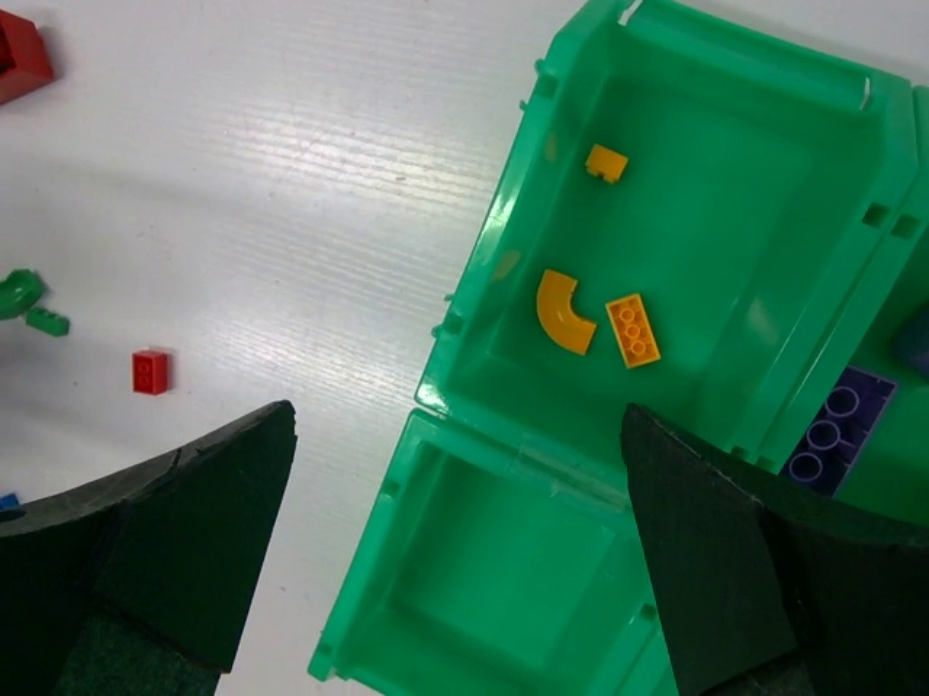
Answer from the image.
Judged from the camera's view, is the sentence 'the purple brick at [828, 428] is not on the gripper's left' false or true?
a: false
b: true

b

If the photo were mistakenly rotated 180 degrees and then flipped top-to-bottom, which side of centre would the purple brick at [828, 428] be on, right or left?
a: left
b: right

a

